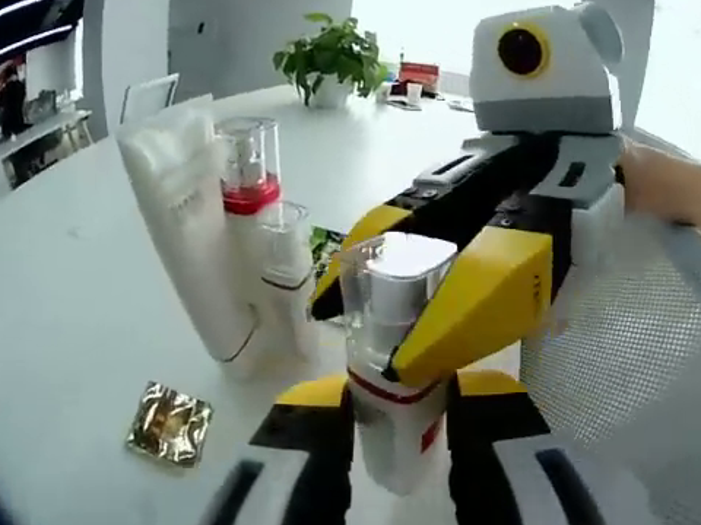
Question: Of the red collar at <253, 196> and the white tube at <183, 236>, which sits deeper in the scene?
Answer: The red collar

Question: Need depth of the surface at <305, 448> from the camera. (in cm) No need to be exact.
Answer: 7 centimetres

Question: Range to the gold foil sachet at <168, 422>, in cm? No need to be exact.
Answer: 17 centimetres

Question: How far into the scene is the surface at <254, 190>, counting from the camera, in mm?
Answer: 172 millimetres

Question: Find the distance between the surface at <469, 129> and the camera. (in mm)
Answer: 856 millimetres

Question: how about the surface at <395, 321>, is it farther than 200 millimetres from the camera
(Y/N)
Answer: N

